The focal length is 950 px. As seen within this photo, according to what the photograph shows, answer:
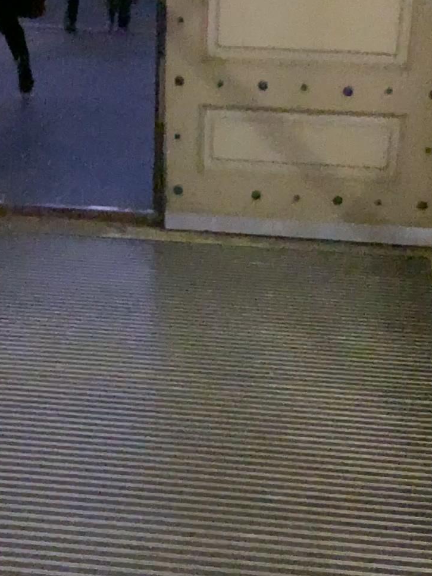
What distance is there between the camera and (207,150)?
428 cm

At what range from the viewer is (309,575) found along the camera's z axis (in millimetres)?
2332

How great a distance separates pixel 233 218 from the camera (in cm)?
439

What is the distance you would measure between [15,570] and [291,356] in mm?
1350

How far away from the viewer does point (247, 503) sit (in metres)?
2.59

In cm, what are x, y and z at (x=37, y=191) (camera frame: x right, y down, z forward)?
(-88, -48, 465)

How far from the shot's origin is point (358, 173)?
4.25m

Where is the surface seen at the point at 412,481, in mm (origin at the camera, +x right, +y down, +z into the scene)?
(544, 534, 2695)

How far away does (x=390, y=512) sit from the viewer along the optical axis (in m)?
2.56

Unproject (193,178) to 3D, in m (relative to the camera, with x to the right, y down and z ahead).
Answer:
(-0.10, -0.51, 4.34)

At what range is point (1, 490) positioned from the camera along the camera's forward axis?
2598 mm

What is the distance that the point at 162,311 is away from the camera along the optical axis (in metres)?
3.65

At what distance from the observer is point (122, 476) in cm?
268

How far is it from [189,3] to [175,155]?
2.25 ft
